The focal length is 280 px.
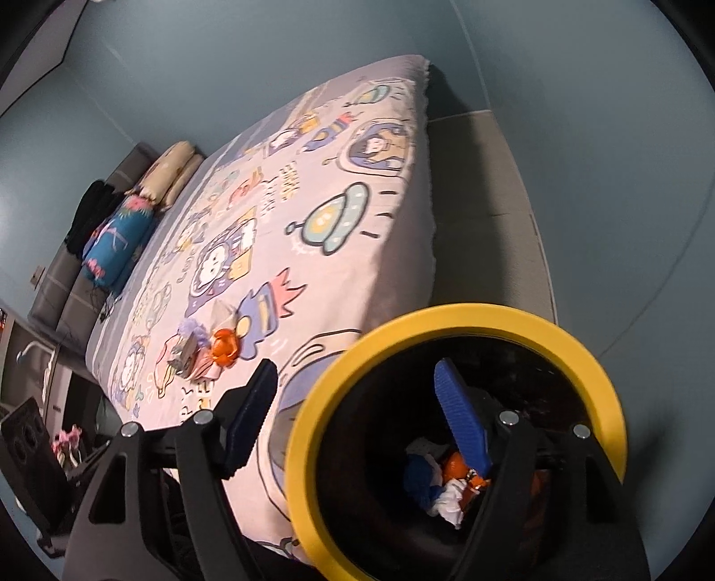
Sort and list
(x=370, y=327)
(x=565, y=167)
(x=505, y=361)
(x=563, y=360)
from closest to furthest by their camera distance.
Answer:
(x=563, y=360), (x=505, y=361), (x=370, y=327), (x=565, y=167)

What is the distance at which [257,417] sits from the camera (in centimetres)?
9.3

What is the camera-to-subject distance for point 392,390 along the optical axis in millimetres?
255

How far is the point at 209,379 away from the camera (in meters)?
0.42

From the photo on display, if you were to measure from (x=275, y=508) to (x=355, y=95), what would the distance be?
1.09m

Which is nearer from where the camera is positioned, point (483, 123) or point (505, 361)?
point (505, 361)

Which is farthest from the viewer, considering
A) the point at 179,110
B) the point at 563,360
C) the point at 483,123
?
the point at 179,110

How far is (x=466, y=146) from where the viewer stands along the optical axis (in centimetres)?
113.7

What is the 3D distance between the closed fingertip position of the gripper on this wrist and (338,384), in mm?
111

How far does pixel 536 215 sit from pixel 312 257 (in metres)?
0.78

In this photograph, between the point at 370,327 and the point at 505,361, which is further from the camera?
the point at 370,327

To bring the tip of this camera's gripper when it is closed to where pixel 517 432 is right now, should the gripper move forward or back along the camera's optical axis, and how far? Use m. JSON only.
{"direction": "back", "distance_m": 0.062}

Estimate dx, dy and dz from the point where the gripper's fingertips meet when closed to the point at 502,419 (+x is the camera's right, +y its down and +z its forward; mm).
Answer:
(46, 6, -56)

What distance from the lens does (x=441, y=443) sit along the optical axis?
1.126 feet

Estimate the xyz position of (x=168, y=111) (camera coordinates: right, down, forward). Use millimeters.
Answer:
(-1489, -1414, 1426)

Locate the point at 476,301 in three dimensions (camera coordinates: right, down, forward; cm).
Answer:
(35.5, 3.2, 76.5)

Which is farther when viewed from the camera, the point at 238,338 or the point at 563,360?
the point at 238,338

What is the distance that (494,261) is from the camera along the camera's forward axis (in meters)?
0.80

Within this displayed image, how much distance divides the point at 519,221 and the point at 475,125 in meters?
0.76

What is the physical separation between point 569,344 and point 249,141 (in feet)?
5.15

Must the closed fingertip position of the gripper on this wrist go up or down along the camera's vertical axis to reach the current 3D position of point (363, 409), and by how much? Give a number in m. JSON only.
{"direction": "down", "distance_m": 0.078}

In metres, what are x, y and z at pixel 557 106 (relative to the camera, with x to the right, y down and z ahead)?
(0.359, -0.332, 0.307)

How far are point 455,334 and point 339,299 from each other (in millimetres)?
189

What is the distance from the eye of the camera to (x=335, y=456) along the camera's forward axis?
0.23 metres

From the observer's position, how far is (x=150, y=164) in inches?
70.80

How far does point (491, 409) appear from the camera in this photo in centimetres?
8.2

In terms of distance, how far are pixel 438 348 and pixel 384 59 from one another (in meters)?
1.57
